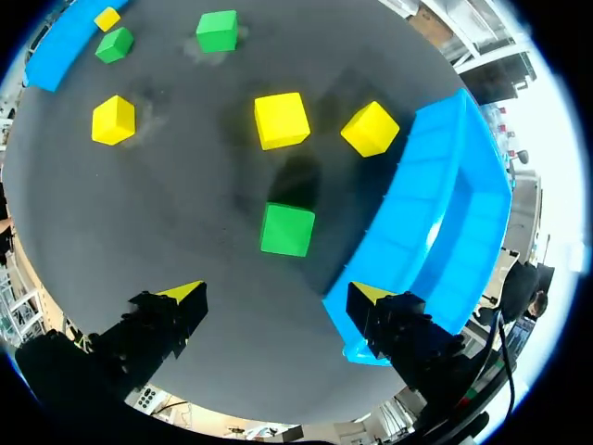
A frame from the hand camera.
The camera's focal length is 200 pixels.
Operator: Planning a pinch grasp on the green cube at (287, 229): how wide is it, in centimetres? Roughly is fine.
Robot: 3 centimeters.
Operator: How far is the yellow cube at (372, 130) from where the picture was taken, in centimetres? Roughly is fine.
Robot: 12 centimeters.
